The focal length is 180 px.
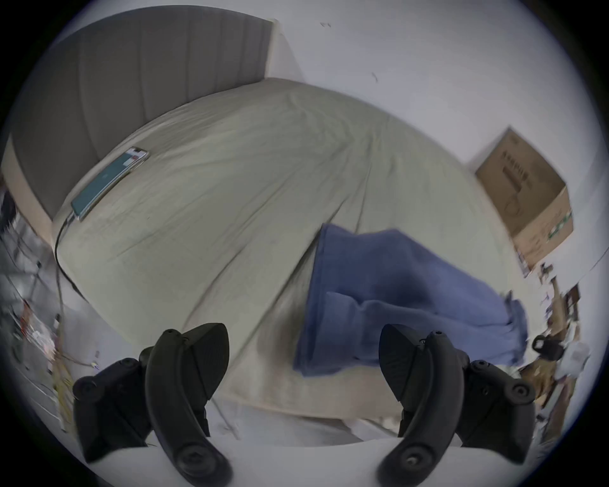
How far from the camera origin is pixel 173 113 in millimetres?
301

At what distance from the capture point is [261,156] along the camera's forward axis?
0.827 ft

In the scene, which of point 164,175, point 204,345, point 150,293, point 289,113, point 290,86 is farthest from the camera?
point 290,86

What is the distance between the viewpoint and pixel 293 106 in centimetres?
42.1

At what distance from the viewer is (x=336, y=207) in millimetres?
231

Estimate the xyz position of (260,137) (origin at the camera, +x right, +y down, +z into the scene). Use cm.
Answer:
(-8.0, -19.2, 28.3)

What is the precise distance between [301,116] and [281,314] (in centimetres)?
44.7

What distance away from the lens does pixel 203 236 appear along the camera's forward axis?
162mm

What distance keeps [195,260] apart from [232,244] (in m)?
0.039

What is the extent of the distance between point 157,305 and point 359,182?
0.311 meters

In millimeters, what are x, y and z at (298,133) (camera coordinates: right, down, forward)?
(-12, -222, 319)

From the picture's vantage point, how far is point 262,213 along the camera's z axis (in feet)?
0.640

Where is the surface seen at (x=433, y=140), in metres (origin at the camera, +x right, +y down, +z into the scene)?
(0.765, -0.617, 0.778)

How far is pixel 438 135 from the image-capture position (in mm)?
770

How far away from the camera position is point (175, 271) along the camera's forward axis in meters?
0.136

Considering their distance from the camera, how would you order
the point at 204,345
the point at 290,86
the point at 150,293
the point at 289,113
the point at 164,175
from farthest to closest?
the point at 290,86 → the point at 289,113 → the point at 164,175 → the point at 150,293 → the point at 204,345

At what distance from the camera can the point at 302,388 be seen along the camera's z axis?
11.6 centimetres

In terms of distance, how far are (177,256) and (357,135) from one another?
454 millimetres

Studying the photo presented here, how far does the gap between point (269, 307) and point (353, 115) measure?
639mm

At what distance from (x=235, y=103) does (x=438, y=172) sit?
0.646m

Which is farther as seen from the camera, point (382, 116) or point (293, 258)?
point (382, 116)

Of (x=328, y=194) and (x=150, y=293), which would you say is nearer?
(x=150, y=293)

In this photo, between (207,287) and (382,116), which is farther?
(382,116)
